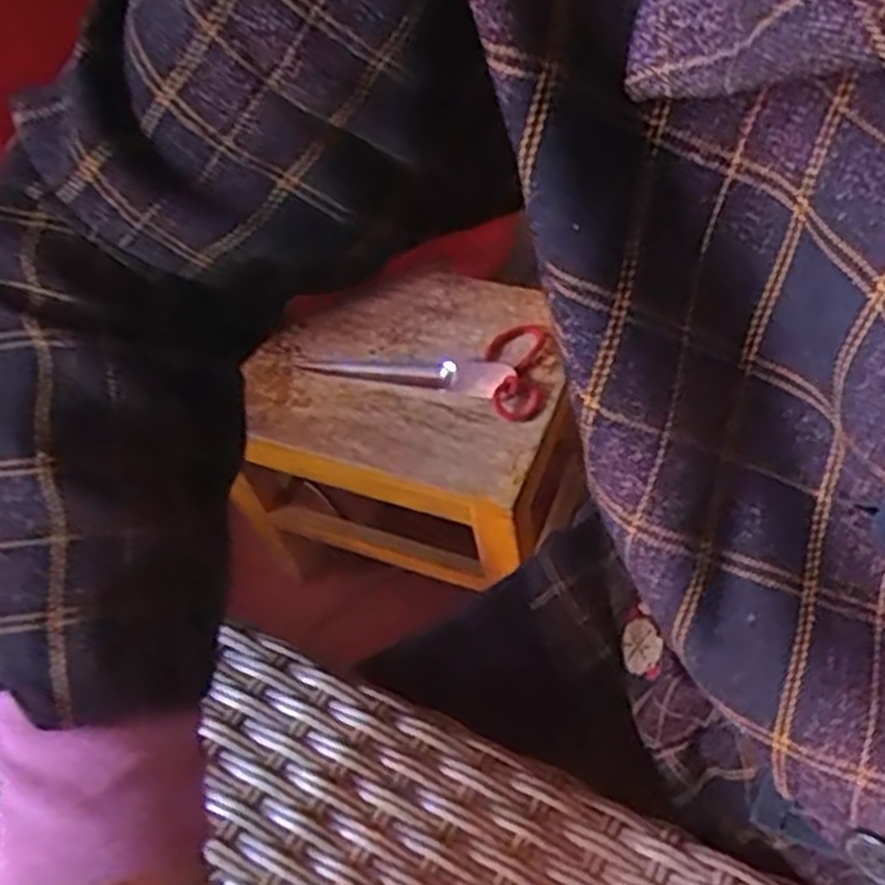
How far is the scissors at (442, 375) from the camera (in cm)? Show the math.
Edges: (297, 367), (546, 329)
Physical size across the line of sight ≈ 19.3 cm
Size in the image = √((546 − 297)² + (367 − 329)²) = 252 px
Focal length ≈ 900 px
Distance = focal length × physical size ÷ size in the image = 900 × 19.3 ÷ 252 = 68.9 cm
